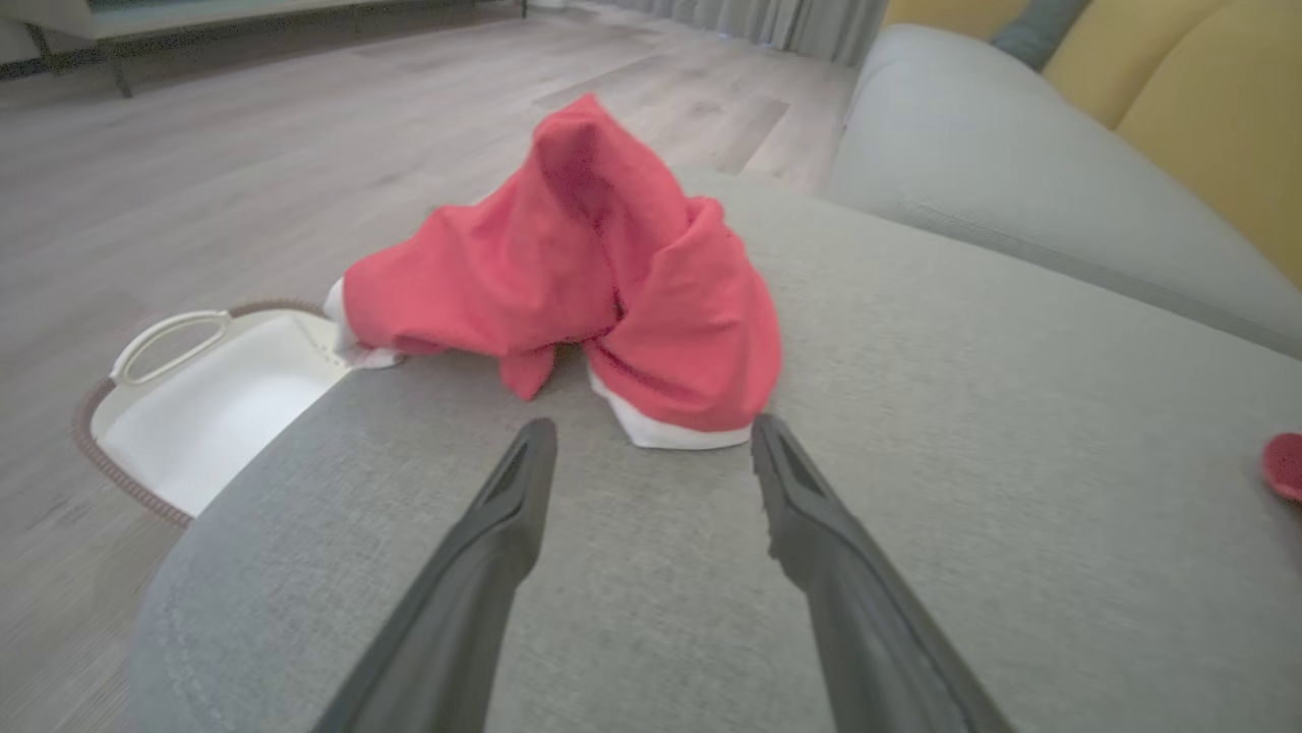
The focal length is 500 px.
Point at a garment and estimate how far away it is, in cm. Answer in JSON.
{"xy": [594, 261], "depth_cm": 17.7}
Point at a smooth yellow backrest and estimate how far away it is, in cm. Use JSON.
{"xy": [1127, 32], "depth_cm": 130.9}
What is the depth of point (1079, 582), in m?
0.174
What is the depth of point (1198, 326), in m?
0.343
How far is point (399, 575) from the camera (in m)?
0.157
